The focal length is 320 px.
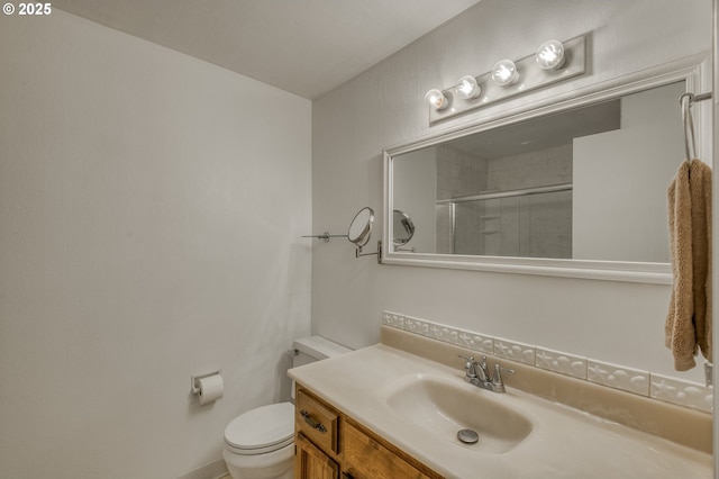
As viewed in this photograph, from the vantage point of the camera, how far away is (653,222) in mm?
914

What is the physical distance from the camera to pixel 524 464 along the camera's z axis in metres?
0.77

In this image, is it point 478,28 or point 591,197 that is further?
point 478,28

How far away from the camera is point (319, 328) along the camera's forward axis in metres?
2.16

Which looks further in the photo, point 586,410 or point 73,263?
point 73,263

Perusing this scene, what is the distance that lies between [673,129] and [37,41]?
2.34 metres

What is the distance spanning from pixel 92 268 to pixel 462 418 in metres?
1.71

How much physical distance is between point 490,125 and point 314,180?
127 centimetres

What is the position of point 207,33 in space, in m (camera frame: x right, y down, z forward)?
(-0.73, -0.99, 1.55)

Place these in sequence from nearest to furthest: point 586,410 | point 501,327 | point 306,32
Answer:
point 586,410, point 501,327, point 306,32

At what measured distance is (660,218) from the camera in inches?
35.6

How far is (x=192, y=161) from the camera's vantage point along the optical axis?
1.76m

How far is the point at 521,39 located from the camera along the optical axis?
3.91ft

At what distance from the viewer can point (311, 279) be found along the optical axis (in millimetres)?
2246

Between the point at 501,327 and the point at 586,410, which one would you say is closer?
the point at 586,410

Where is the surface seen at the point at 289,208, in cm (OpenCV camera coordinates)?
(-46, -20, 215)

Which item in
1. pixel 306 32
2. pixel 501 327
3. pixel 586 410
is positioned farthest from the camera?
pixel 306 32

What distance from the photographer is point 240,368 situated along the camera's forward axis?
6.34 feet

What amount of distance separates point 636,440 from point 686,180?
2.26 ft

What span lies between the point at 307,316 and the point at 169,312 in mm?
845

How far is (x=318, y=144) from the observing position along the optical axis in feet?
7.20

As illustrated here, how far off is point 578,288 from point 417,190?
0.79 meters

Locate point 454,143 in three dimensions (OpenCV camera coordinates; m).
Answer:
(0.41, -0.42, 1.41)
